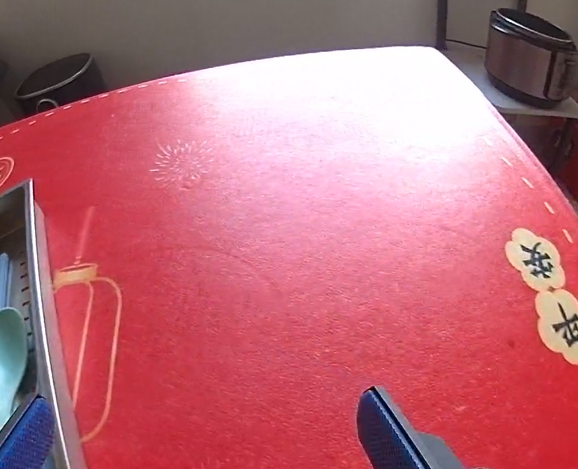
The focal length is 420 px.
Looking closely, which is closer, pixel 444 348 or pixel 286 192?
pixel 444 348

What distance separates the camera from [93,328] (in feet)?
0.843

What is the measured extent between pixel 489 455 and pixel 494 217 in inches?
7.19

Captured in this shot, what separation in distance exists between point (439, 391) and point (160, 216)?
24.4cm

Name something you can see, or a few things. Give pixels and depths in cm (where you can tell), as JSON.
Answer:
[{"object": "rice cooker", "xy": [529, 56]}, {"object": "tray", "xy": [48, 313], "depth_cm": 23.8}]

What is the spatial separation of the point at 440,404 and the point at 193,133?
33.3 centimetres

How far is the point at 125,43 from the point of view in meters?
1.091

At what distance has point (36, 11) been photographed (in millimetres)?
940

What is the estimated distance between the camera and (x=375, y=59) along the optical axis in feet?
1.644

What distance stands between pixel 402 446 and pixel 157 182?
32.2 cm

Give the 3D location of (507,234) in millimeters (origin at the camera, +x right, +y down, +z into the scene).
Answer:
(172, -6, 295)

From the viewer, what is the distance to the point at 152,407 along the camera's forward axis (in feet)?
0.715

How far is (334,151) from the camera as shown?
0.369m

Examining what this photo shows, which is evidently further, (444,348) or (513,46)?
(513,46)

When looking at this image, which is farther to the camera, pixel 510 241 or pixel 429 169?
pixel 429 169

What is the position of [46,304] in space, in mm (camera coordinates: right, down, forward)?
(-158, 44, 238)

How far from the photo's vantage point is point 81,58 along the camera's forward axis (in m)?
1.022

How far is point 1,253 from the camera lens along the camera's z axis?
315 mm
